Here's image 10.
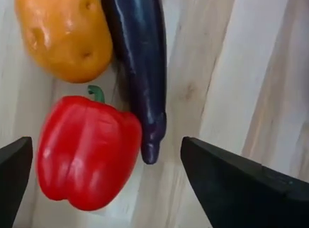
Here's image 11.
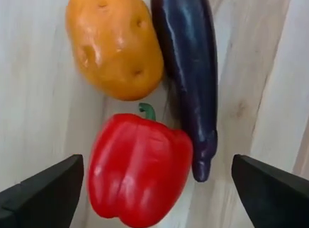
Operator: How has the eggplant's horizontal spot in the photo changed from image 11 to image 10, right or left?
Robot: left
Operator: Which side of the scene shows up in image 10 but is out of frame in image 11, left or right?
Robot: right
